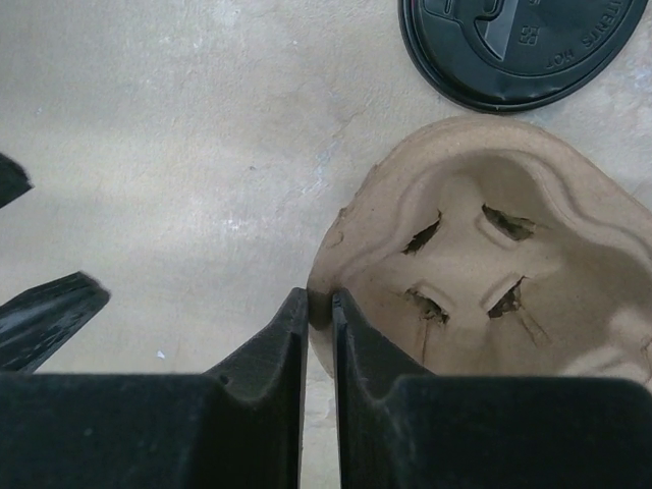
Between the spot at pixel 307,417 and the pulp carrier at 517,255, the one more in the foreground is the pulp carrier at 517,255.
In this photo, of the spot at pixel 478,196 and the spot at pixel 354,358, the one closer to the camera is the spot at pixel 354,358.
The camera's distance to the spot at pixel 499,435 comes out to thirty-one millimetres.
The distance from the camera to the spot at pixel 200,277 is two hundred forty-nine millimetres.
